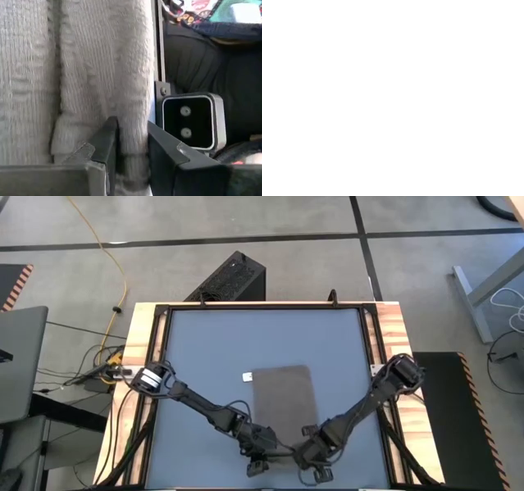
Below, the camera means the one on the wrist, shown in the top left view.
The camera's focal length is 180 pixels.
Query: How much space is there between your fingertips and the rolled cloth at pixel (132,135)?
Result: I estimate 22 mm.
